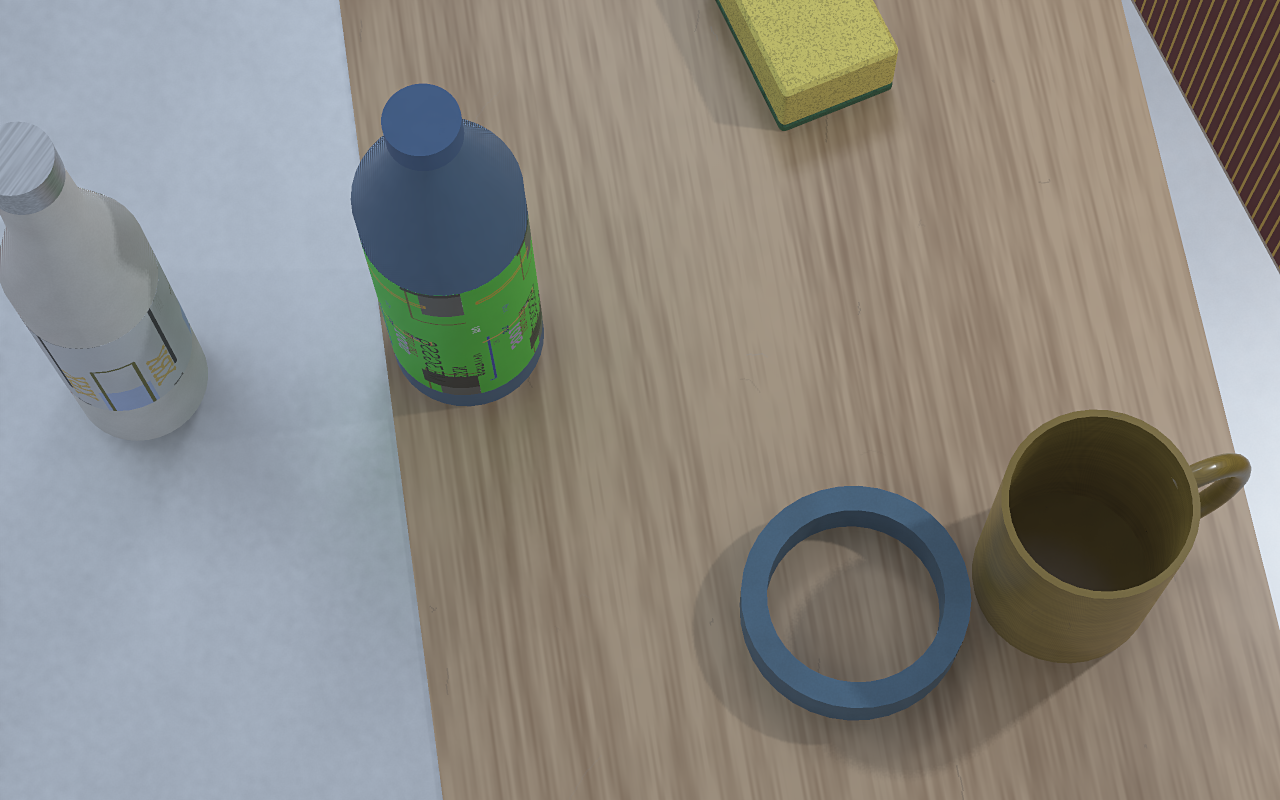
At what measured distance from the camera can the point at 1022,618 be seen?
3.394 feet

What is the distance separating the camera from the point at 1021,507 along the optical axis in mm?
1092

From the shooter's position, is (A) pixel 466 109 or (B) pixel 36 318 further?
(A) pixel 466 109

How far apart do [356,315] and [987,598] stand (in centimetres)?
31.3

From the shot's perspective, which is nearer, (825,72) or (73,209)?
(73,209)

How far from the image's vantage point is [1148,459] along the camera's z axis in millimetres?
1018

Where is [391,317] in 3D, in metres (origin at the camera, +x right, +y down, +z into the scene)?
(-0.105, -0.035, 1.044)

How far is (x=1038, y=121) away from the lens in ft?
3.806

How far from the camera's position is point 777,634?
3.537ft

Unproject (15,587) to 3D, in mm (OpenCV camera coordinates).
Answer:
(-275, 83, 1093)

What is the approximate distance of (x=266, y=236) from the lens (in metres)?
1.149

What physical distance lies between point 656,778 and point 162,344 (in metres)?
0.279

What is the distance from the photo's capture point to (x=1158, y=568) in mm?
1054

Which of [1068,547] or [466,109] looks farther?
[466,109]

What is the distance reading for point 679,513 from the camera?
109.7 cm

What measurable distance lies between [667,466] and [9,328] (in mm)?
309

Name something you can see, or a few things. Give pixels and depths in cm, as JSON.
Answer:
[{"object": "bottle", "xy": [94, 295], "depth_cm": 97.6}, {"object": "mug", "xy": [1091, 532], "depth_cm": 108.7}]

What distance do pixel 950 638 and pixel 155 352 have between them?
0.357 m
